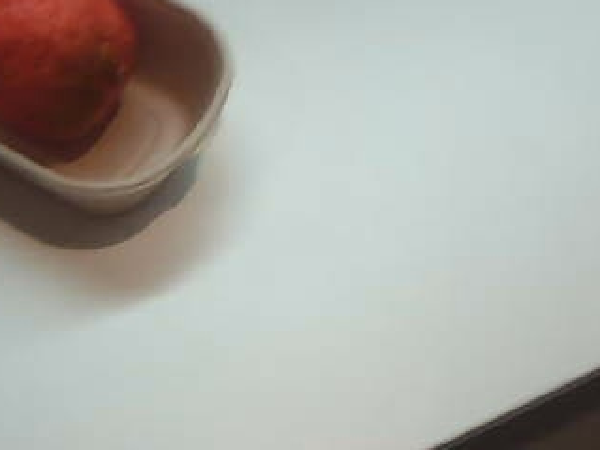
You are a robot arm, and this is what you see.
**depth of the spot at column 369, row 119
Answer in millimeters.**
439

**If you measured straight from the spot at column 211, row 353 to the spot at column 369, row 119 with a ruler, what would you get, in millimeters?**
151

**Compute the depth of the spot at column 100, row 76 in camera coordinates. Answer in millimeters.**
367

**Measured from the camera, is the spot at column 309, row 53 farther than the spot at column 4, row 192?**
Yes

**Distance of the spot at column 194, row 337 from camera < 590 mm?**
Yes

